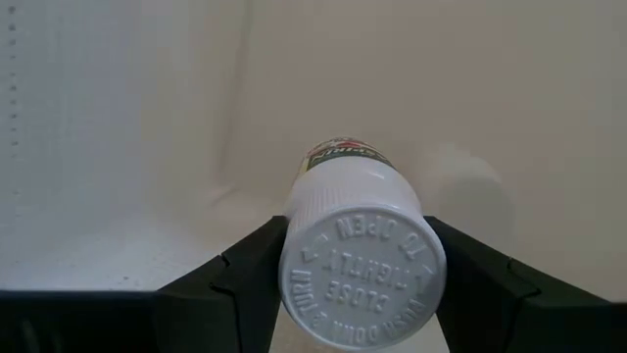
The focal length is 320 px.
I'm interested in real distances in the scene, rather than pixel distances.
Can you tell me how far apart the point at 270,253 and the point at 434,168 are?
13.5 centimetres

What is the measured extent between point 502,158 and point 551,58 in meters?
0.06

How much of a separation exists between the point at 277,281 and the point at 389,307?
0.03 meters

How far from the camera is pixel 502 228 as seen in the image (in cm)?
18.8

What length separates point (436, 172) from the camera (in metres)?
0.19

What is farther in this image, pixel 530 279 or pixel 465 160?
pixel 465 160

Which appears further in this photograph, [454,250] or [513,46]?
[513,46]

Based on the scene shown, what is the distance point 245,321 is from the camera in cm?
6.7

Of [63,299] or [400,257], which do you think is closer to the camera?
[63,299]

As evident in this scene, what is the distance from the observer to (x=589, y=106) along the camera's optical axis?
16.5 centimetres

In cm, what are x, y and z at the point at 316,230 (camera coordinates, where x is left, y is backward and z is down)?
(0.0, -8.0, 1.3)

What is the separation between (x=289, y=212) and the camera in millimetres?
102

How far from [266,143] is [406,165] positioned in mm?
88

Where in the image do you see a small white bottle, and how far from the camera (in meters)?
(352, 195), 0.085 meters

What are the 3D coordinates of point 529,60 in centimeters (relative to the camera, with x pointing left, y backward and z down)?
(-11.3, -16.6, -6.3)

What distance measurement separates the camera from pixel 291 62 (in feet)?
0.62

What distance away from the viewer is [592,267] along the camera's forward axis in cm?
18.4

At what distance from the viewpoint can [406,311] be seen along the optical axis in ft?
0.28
